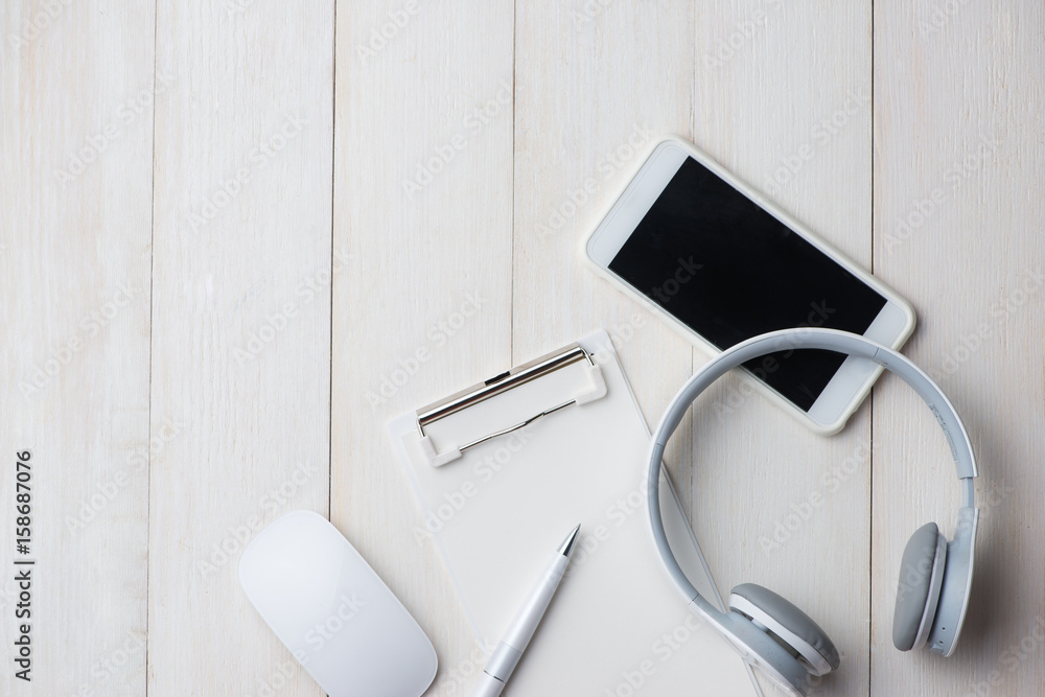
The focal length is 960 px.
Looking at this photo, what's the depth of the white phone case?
About 43.5 cm.
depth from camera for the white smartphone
Maybe 43.1 cm.
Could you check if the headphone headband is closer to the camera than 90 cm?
yep
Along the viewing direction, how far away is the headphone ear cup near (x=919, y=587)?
38.2 cm, roughly.
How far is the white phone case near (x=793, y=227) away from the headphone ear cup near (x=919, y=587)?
I get 16.3 cm.
